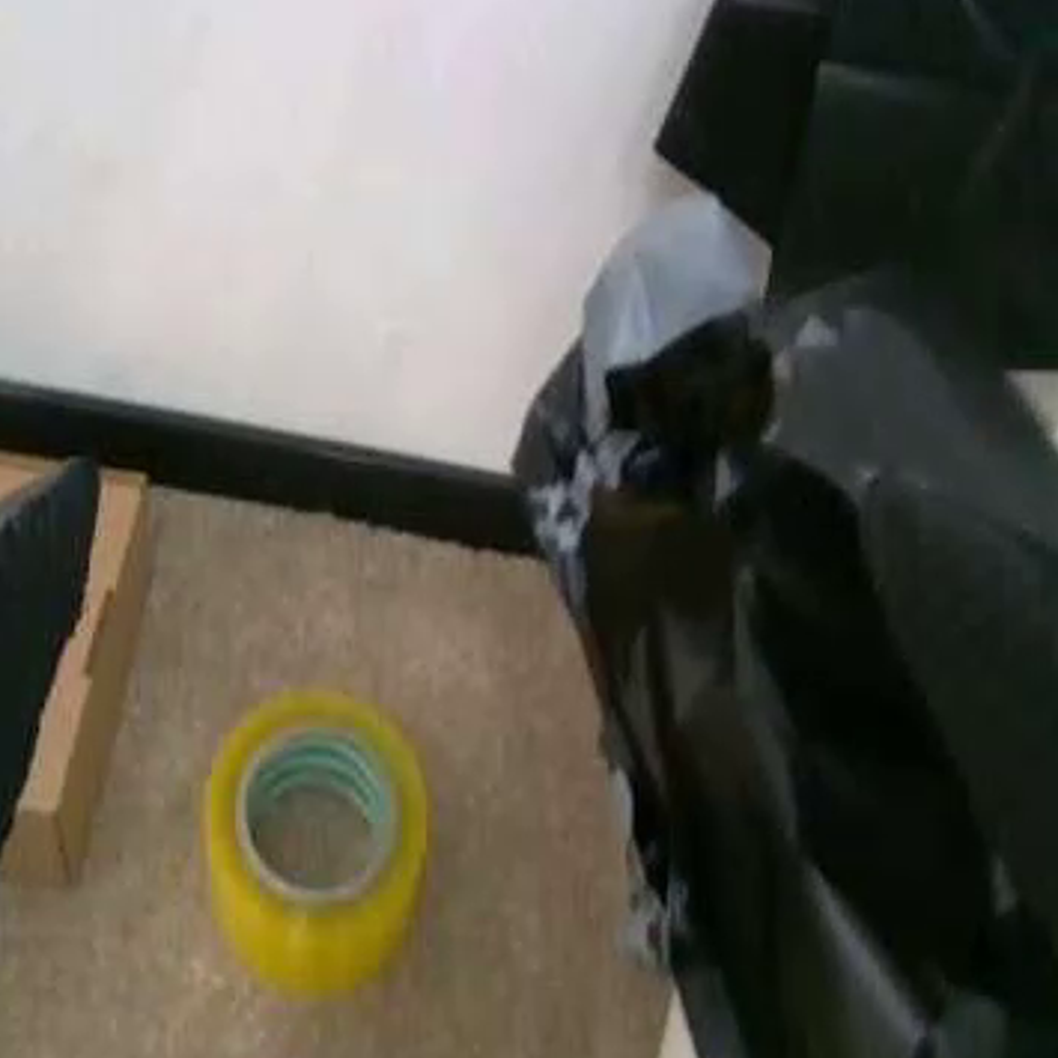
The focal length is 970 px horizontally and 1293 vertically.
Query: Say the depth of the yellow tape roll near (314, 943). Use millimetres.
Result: 497 mm
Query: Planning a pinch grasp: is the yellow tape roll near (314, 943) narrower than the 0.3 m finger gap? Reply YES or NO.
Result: YES
